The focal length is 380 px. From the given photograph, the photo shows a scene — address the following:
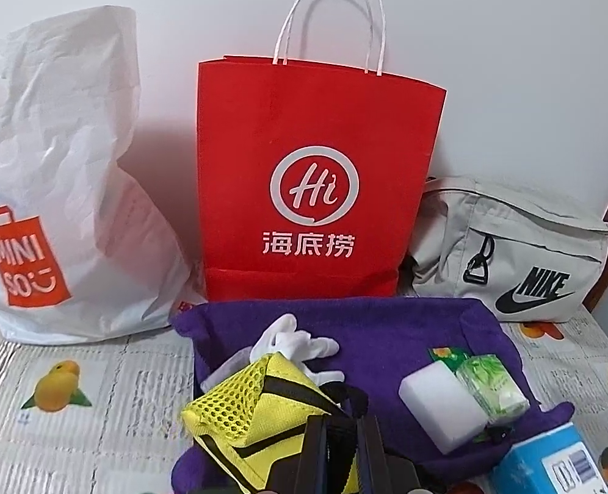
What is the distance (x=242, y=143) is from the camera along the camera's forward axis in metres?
0.335

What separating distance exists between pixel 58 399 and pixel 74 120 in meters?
0.256

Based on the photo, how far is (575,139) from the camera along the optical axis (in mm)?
487

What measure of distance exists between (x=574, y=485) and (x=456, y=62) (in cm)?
49.1

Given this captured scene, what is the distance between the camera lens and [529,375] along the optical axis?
0.383 m

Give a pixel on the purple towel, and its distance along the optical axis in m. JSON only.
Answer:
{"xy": [407, 329], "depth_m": 0.415}

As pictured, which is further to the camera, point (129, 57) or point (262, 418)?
point (129, 57)

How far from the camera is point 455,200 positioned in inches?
16.24

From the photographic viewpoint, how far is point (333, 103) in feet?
1.054

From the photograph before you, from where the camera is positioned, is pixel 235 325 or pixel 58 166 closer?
pixel 58 166

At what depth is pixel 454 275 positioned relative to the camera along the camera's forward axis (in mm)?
435

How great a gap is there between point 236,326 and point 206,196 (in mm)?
135

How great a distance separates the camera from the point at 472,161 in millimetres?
500

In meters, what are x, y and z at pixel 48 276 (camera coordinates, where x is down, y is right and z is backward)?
(0.012, -0.225, -0.276)

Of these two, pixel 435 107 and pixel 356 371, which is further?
pixel 356 371

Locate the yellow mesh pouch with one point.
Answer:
(254,427)

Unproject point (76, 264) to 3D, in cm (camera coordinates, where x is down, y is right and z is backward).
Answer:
(0.5, -19.3, -27.7)

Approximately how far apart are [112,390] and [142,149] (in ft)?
0.925

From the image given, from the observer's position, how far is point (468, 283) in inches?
16.89
